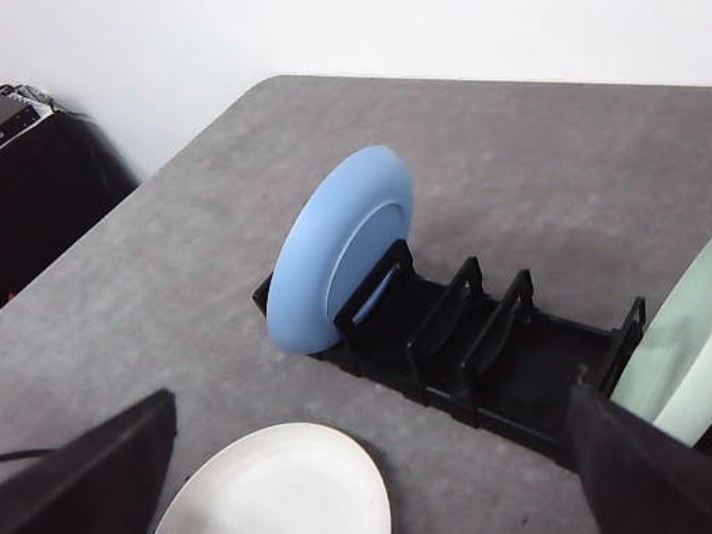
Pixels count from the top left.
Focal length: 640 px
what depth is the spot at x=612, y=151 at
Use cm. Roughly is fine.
roughly 68 centimeters

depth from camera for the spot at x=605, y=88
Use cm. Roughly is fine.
roughly 76 centimeters

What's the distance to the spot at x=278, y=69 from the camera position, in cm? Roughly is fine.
roughly 113 centimeters

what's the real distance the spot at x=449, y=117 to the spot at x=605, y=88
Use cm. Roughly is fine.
roughly 20 centimeters

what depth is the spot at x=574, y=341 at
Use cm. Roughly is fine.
roughly 53 centimeters

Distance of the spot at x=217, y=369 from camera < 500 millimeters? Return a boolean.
false

